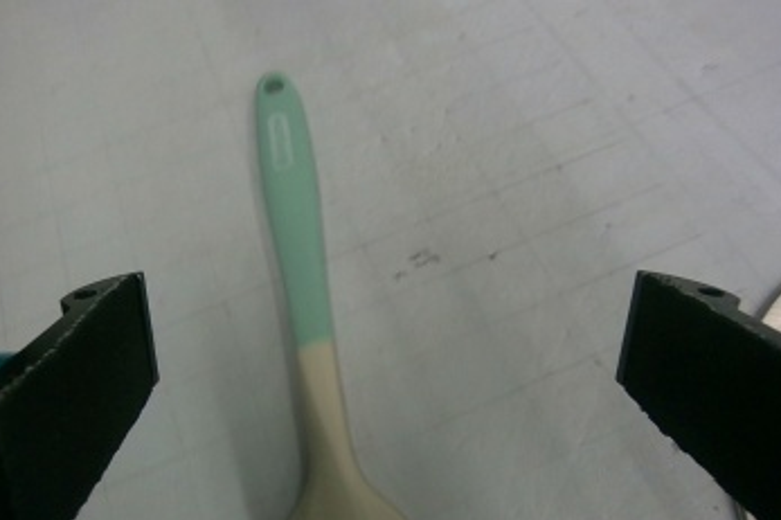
### I'm curious how wide the mint-green handle at x=289, y=169 is. Give it in millimeters. A rough figure will do.
About 17 millimeters.

### Work out how far the mint-green handle at x=289, y=169 is from the camera's viewpoint. Give it in millimeters. A rough figure will do.
Estimated at 172 millimeters.

